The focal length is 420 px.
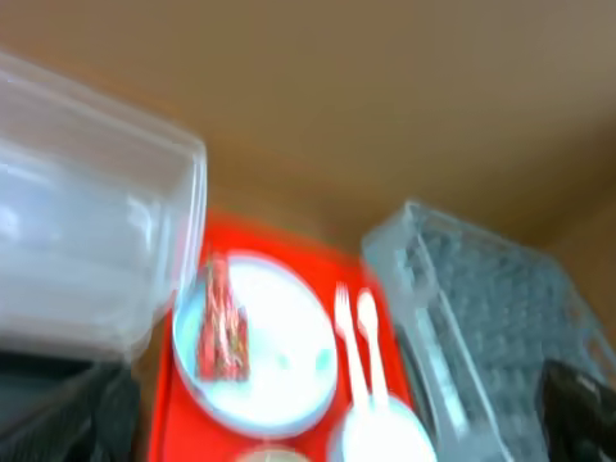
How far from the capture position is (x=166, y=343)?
0.374 meters

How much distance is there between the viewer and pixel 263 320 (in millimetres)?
462

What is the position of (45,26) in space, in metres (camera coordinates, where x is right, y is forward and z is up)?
(-0.313, 0.518, 0.245)

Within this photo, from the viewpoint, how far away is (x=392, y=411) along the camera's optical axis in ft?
1.433

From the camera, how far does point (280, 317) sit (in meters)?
0.476

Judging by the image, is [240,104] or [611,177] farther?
[611,177]

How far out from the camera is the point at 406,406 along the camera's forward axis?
48.9cm

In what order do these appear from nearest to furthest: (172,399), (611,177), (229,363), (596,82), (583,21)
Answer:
(172,399) → (229,363) → (583,21) → (596,82) → (611,177)

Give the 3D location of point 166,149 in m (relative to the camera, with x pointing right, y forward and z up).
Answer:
(-0.140, 0.425, 0.081)

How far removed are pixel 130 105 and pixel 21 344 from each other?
1.135ft

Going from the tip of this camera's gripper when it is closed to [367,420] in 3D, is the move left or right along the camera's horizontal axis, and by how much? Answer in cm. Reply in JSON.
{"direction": "right", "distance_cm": 5.8}

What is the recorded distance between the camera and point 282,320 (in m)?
0.476

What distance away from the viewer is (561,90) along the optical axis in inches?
26.63

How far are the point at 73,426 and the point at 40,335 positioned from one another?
311mm

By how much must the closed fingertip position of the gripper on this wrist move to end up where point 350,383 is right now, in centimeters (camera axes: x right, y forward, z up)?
(4.4, 37.7, -14.0)

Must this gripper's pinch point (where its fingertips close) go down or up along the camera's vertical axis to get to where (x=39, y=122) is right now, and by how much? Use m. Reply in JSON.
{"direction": "up", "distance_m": 0.133}

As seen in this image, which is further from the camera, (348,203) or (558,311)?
(558,311)

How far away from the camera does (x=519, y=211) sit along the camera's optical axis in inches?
35.78

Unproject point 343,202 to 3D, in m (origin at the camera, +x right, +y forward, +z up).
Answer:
(0.062, 0.715, 0.049)

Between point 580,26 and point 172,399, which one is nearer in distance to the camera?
point 172,399

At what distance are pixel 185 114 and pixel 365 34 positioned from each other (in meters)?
0.282

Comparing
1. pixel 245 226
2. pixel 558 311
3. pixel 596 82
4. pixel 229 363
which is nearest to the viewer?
pixel 229 363

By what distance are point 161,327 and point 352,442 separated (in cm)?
22.2

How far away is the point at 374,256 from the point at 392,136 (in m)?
0.220

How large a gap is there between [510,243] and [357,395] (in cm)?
46.8

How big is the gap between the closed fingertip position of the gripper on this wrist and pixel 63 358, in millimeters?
300

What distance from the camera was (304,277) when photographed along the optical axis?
0.533 m
